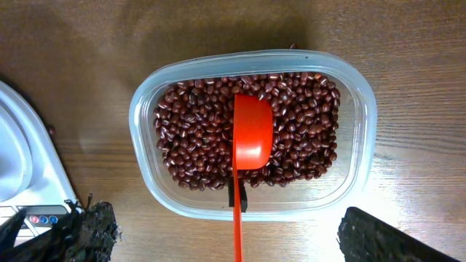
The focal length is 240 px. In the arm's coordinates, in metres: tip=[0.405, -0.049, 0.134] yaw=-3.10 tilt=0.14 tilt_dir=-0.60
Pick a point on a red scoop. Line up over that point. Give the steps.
Red scoop: at (250, 138)
Going straight down, the gripper lands at: (243, 143)
Gap right in the image ≈ 0.005 m
Gap up in the image ≈ 0.004 m
Image right, in the arm's axes = (cos(yaw), sin(yaw)) = (cos(-3.10), sin(-3.10)) = (-0.999, -0.042)
Image up, in the arm's axes = (-sin(yaw), cos(yaw)) = (0.042, -0.999)
Move = gap right × image right + gap up × image up = 0.005 × (-0.999, -0.042) + 0.004 × (0.042, -0.999) = (-0.005, -0.004) m
New position = tip + move = (0.405, -0.049) + (-0.005, -0.004) = (0.400, -0.053) m
Length of the move = √((-0.005)² + (-0.004)²) = 0.006 m
Lined up before moving (within 0.02 m)? 0.006 < 0.02, so yes
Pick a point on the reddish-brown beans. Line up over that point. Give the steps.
Reddish-brown beans: at (196, 138)
Going straight down, the gripper lands at: (243, 143)
Gap right in the image ≈ -0.036 m
Gap up in the image ≈ -0.002 m
Image right, in the arm's axes = (cos(yaw), sin(yaw)) = (cos(-3.10), sin(-3.10)) = (-0.999, -0.042)
Image up, in the arm's axes = (-sin(yaw), cos(yaw)) = (0.042, -0.999)
Move = gap right × image right + gap up × image up = -0.036 × (-0.999, -0.042) + (-0.002) × (0.042, -0.999) = (0.036, 0.004) m
New position = tip + move = (0.405, -0.049) + (0.036, 0.004) = (0.441, -0.045) m
Length of the move = √(0.036² + 0.004²) = 0.036 m
Lined up before moving (within 0.02 m)? 0.036 ≥ 0.02, so no
